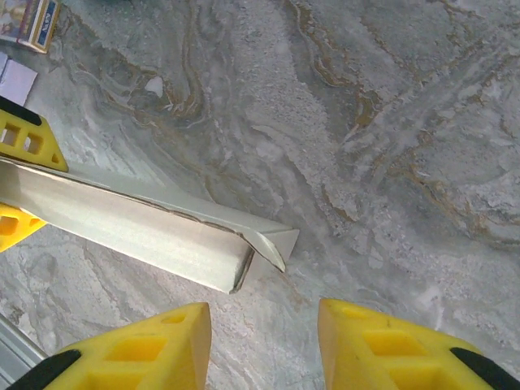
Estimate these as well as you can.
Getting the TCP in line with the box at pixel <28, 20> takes 24 cm left and 10 cm up.
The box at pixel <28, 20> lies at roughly 33 cm from the camera.
